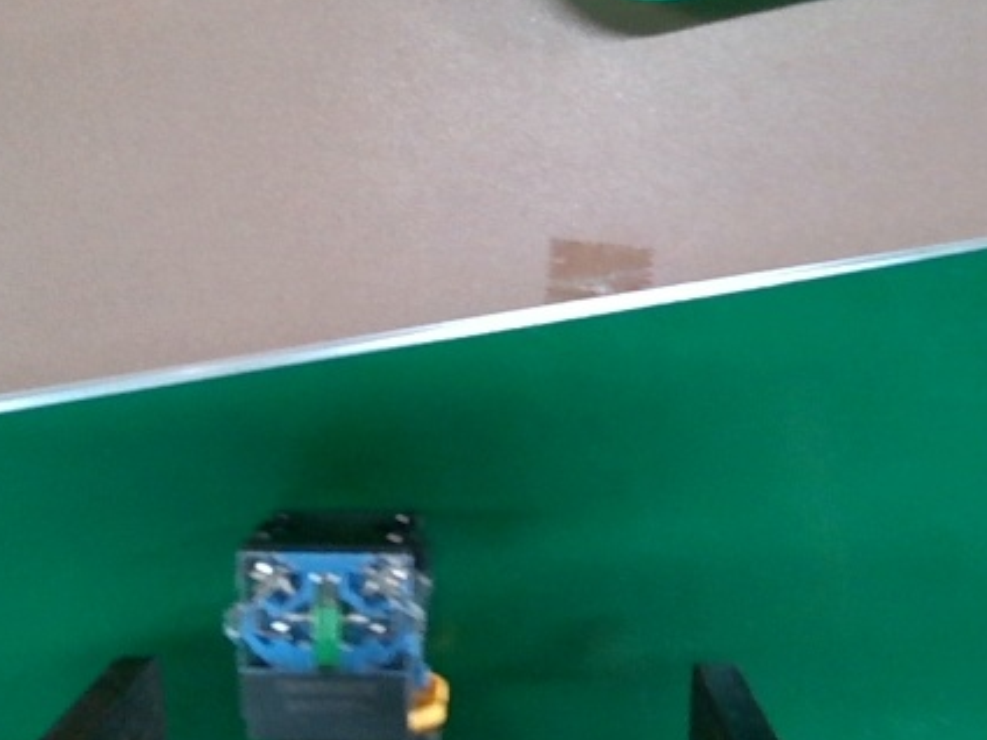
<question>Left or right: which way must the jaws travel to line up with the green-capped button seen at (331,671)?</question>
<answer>left</answer>
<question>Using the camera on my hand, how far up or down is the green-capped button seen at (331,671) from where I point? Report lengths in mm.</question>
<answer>5 up</answer>
